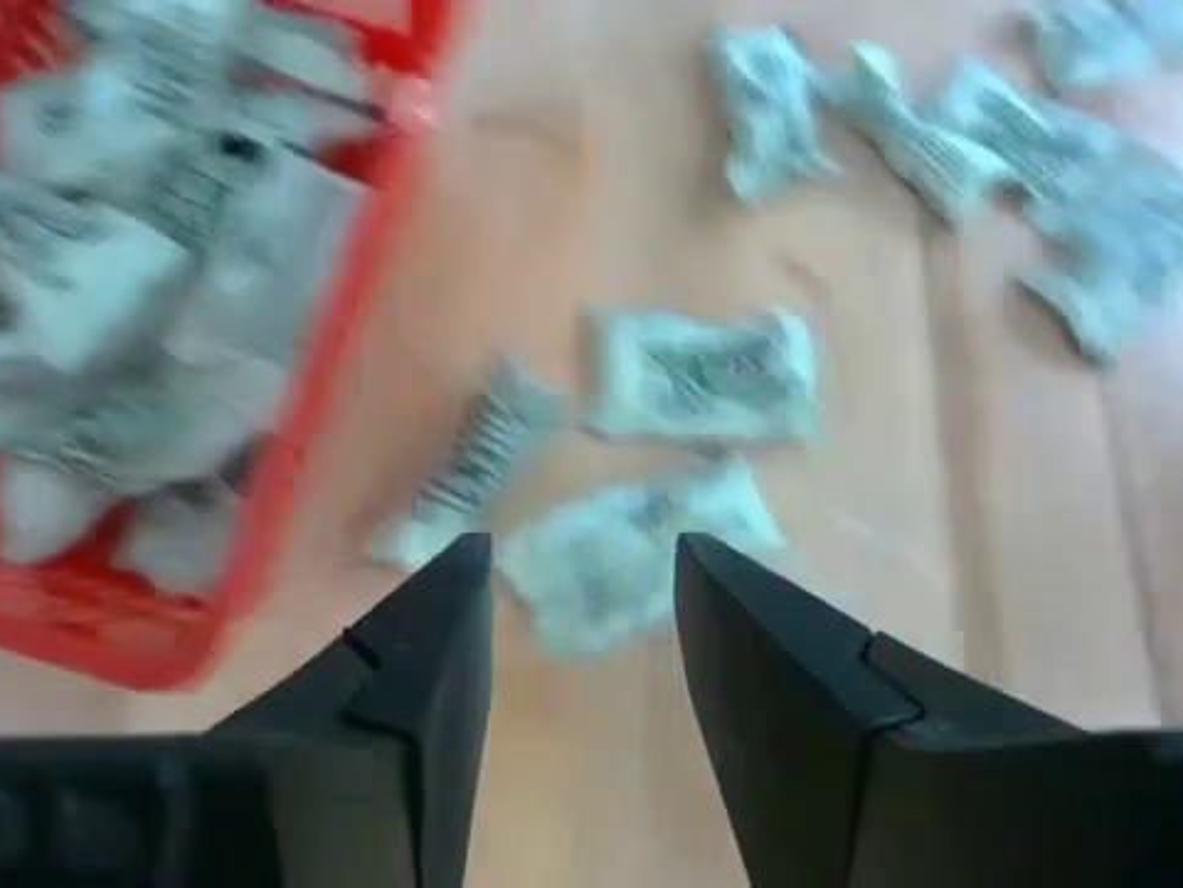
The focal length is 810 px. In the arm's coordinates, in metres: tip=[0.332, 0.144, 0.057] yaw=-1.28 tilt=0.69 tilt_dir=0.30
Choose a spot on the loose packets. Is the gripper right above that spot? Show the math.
Loose packets: at (701, 371)
Going straight down, the gripper lands at: (577, 628)
Gap right in the picture ≈ 0.030 m
Gap up in the picture ≈ 0.059 m
Picture right, in the arm's axes = (cos(yaw), sin(yaw)) = (cos(-1.28), sin(-1.28)) = (0.287, -0.958)
Picture up, in the arm's axes = (-sin(yaw), cos(yaw)) = (0.958, 0.287)
Move = gap right × picture right + gap up × picture up = 0.030 × (0.287, -0.958) + 0.059 × (0.958, 0.287) = (0.065, -0.012) m
Target = tip + move = (0.332, 0.144) + (0.065, -0.012) = (0.397, 0.132) m
Length of the move = √(0.065² + (-0.012)²) = 0.066 m
Lined up (within 0.02 m)? 0.066 ≥ 0.02, so no
